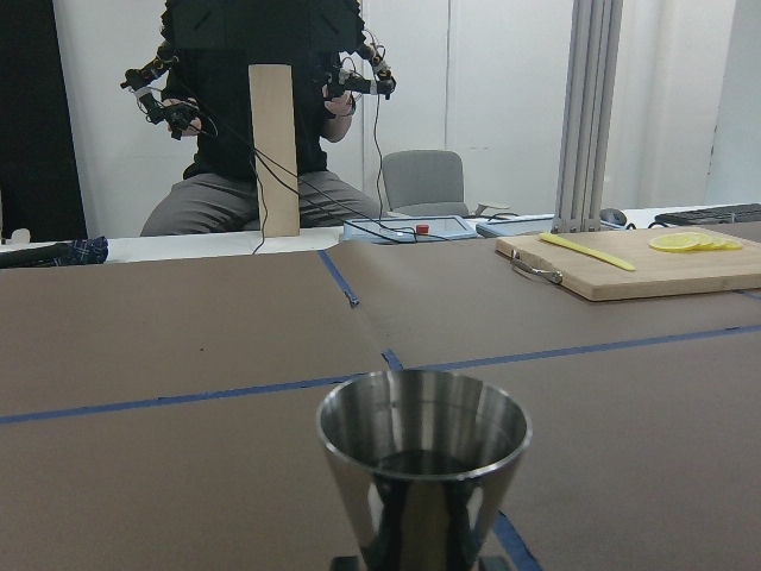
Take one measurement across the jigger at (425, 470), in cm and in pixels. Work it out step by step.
Real span ≈ 3.9 cm
Opposite edges: (332, 470), (515, 470)
Span in pixels = 515 − 332 = 183 px
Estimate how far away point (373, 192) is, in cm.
272.3
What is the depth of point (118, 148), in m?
2.331
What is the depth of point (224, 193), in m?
1.577
